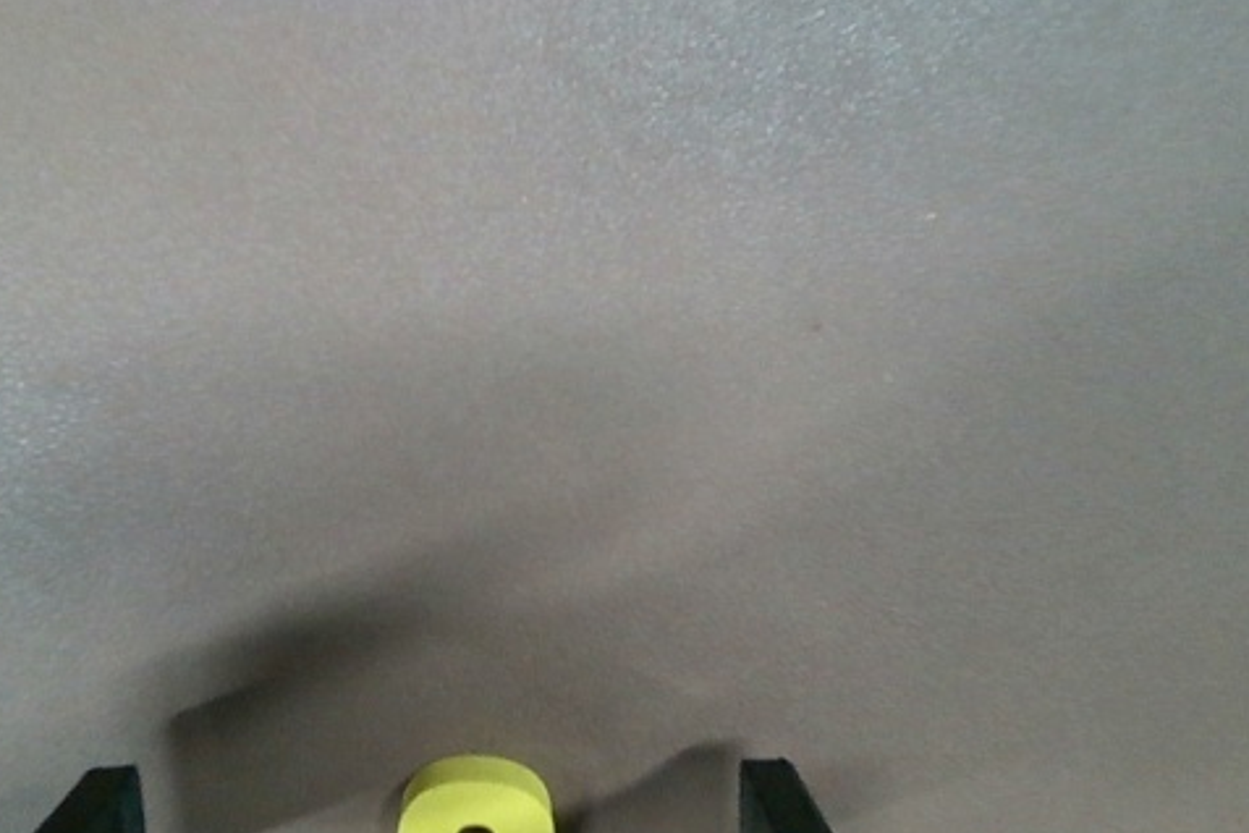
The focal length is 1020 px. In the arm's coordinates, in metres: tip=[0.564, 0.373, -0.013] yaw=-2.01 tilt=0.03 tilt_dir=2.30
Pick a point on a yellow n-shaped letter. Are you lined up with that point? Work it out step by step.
Yellow n-shaped letter: at (477, 795)
Going straight down, the gripper lands at: (444, 776)
Error right in the picture ~ 0.006 m
Error up in the picture ~ 0.006 m
Picture right, in the arm's axes = (cos(yaw), sin(yaw)) = (cos(-2.01), sin(-2.01)) = (-0.425, -0.905)
Picture up, in the arm's axes = (-sin(yaw), cos(yaw)) = (0.905, -0.425)
Move = error right * picture right + error up * picture up = 0.006 * (-0.425, -0.905) + 0.006 * (0.905, -0.425) = (0.003, -0.008) m
Target = tip + move = (0.564, 0.373) + (0.003, -0.008) = (0.567, 0.365) m
Length of the move = sqrt(0.003**2 + (-0.008)**2) = 0.009 m
Lined up (within 0.02 m)? 0.009 < 0.02, so yes
